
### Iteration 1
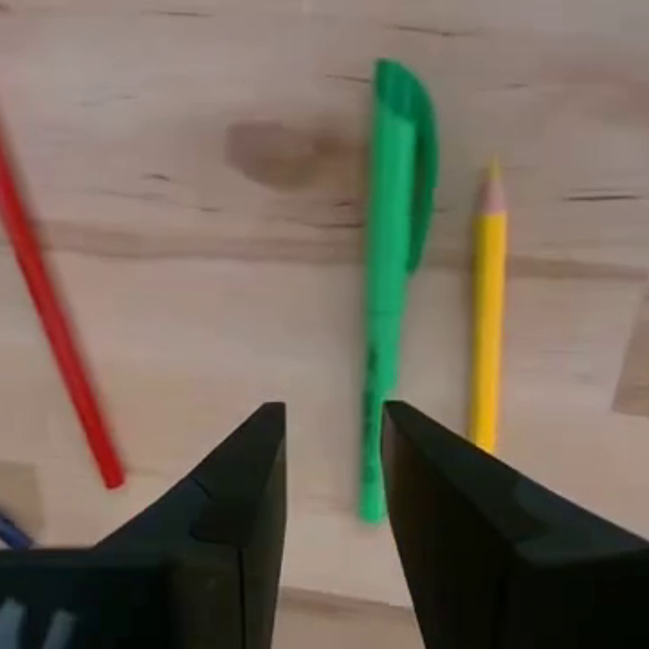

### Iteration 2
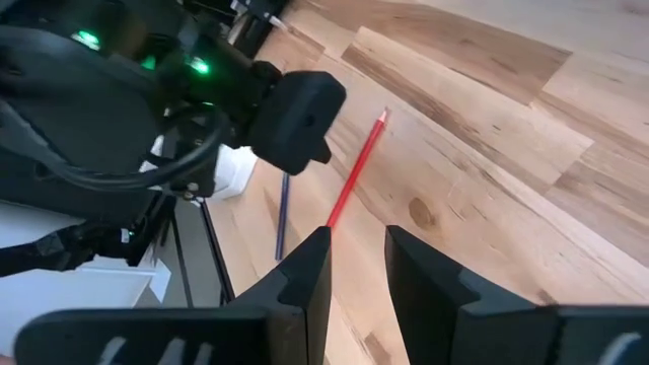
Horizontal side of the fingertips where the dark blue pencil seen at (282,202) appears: left
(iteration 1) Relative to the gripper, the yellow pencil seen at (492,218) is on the right.
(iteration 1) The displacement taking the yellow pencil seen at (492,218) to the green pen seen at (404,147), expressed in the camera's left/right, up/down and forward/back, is 25 mm left, 16 mm up and 8 mm back.
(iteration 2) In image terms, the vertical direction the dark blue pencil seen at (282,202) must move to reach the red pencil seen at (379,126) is up.
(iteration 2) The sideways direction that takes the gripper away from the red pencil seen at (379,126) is left.
